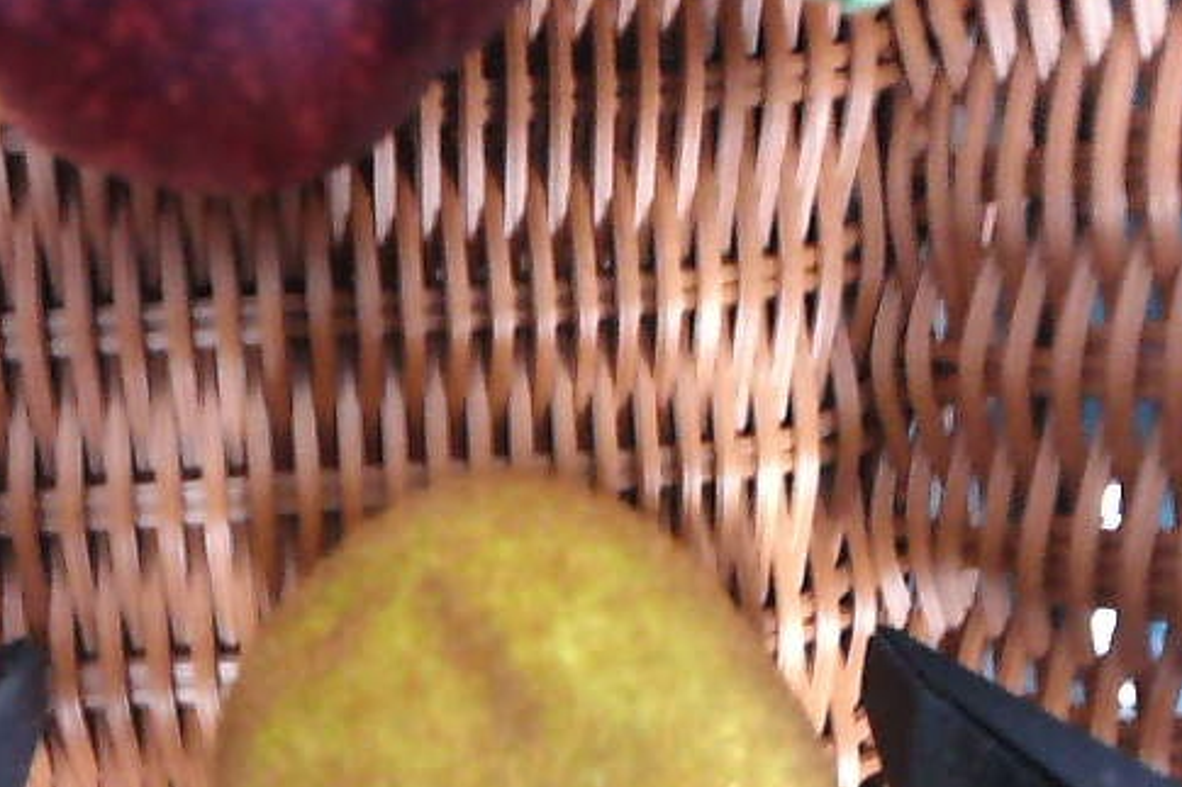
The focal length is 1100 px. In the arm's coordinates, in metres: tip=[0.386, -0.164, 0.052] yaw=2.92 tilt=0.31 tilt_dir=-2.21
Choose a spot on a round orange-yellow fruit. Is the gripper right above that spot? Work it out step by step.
Round orange-yellow fruit: pixel (539, 751)
Where the gripper would land: (468, 664)
Offset right in the picture ≈ 0.001 m
Offset up in the picture ≈ 0.003 m
Picture right, in the arm's axes = (cos(yaw), sin(yaw)) = (cos(2.92), sin(2.92)) = (-0.976, 0.220)
Picture up, in the arm's axes = (-sin(yaw), cos(yaw)) = (-0.220, -0.976)
Move = offset right · picture right + offset up · picture up = 0.001 · (-0.976, 0.220) + 0.003 · (-0.220, -0.976) = (-0.002, -0.003) m
Goal = tip + move = (0.386, -0.164) + (-0.002, -0.003) = (0.384, -0.167) m
Length of the move = √((-0.002)² + (-0.003)²) = 0.004 m
Lined up (within 0.02 m)? 0.004 < 0.02, so yes
